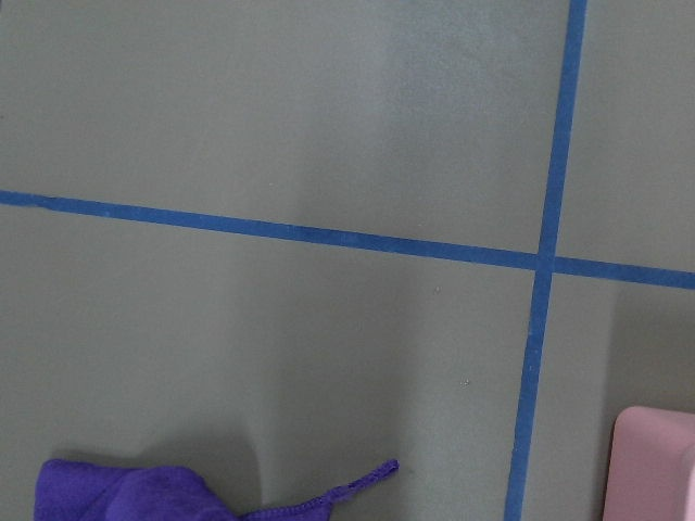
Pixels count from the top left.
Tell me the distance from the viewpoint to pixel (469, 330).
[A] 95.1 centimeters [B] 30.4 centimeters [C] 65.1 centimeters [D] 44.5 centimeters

B

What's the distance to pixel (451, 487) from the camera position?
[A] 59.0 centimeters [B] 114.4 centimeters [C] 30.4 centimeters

C

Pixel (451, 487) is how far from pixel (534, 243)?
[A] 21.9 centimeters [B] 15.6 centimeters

B

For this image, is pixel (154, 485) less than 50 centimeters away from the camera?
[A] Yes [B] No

A

